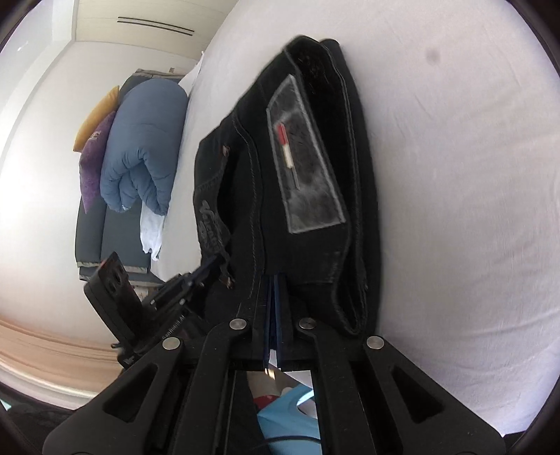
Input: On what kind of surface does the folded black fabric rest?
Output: A white, cloth-like surface
Input: Distance of the surface at (274, 287) from camera < 6 centimetres? Reply YES or NO.
Output: NO
Input: How far does the camera sit from the surface at (292, 54) in centimeters? No need to be exact.
Output: 12 centimetres
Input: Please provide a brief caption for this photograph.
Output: Robot gripper above folded black fabric
Input: How far back from the grey label at pixel (304, 164) is the rolled blue duvet at pixel (143, 154) along the optical axis in centimeters? No need to be exact.
Output: 67 centimetres
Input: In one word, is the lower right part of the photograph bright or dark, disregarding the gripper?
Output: Bright
